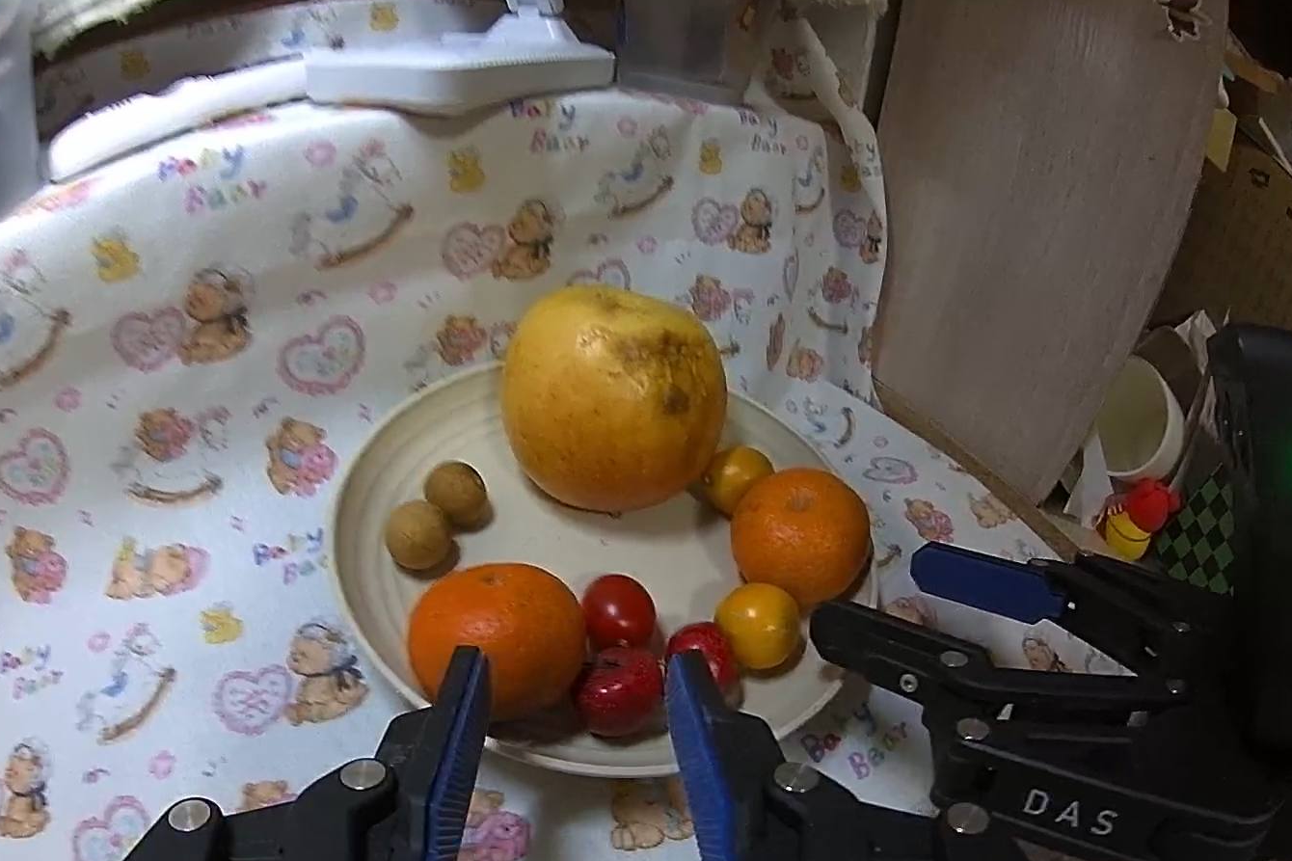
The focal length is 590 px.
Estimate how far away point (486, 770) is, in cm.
15.9
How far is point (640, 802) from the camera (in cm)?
15.6
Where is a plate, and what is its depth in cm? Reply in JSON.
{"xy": [674, 548], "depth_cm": 22.1}
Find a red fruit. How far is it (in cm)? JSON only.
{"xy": [621, 686], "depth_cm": 15.4}
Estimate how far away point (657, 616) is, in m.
0.20
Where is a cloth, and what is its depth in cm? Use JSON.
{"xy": [69, 551], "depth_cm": 17.9}
